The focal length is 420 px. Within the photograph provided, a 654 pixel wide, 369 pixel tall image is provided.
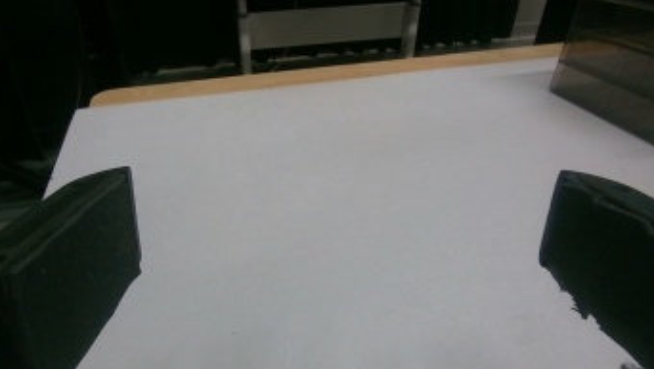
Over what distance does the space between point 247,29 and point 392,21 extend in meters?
0.65

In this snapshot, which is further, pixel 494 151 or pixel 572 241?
pixel 494 151

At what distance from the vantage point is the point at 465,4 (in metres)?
2.41

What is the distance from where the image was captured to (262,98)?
0.44 m

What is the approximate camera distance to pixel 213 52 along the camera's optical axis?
2045 mm

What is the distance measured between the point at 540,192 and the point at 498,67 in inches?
10.24

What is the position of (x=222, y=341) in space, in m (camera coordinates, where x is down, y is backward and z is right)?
(0.077, -0.204, -0.052)

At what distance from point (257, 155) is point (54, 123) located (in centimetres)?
119.0

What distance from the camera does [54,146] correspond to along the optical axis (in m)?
1.24

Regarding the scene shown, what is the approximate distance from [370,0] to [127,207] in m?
2.25

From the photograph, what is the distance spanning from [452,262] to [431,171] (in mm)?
97

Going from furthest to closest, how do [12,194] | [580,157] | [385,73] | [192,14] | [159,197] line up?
[192,14], [12,194], [385,73], [580,157], [159,197]

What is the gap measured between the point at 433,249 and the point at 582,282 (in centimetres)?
17.9

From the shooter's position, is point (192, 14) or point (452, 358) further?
point (192, 14)

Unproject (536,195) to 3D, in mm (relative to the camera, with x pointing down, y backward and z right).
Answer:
(8, -310, 151)

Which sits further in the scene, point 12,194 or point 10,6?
point 12,194

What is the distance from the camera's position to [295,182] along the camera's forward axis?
1.026 feet

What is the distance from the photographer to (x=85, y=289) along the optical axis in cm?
6.8

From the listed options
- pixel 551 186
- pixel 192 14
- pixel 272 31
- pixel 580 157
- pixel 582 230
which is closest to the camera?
pixel 582 230

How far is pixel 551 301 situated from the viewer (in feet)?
0.76

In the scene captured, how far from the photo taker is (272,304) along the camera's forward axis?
0.22m

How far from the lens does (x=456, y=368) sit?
0.652 ft

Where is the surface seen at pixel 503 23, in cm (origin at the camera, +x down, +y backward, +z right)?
(-98.1, -255.5, 107.4)
